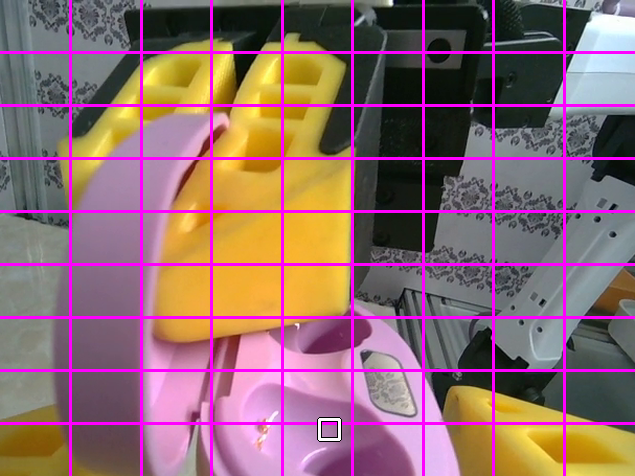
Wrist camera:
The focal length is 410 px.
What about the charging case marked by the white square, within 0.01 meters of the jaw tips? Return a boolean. False
